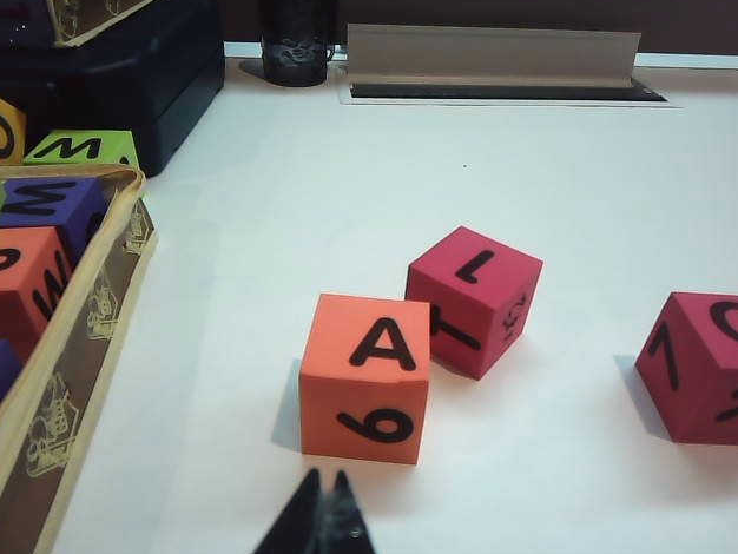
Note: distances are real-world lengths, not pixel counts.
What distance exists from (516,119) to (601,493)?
0.443 m

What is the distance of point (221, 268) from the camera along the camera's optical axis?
1.148 ft

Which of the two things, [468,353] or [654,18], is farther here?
[654,18]

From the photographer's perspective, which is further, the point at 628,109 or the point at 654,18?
the point at 654,18

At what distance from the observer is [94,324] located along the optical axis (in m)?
0.268

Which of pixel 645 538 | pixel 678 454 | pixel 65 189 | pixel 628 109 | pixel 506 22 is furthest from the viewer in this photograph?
pixel 506 22

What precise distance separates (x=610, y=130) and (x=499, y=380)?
0.400m

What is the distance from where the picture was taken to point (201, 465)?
0.237m

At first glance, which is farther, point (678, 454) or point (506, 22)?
point (506, 22)

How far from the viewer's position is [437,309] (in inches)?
10.64

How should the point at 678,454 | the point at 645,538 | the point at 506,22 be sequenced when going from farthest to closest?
the point at 506,22 → the point at 678,454 → the point at 645,538

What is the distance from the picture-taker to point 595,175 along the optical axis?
1.566ft

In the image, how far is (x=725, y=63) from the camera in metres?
0.755

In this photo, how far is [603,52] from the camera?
688 millimetres

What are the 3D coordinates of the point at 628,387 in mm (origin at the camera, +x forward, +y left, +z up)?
(279, -136, -58)

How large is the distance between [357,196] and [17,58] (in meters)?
0.255

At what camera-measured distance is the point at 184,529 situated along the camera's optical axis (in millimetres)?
214

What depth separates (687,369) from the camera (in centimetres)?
24.3

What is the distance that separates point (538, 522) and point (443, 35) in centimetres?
60.0

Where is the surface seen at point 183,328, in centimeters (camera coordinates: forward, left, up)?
(30.4, 10.4, -2.9)

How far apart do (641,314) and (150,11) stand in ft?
1.591

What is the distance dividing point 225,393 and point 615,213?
32.7cm

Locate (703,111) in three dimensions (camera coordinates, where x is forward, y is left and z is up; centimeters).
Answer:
(61.9, -38.9, 19.3)
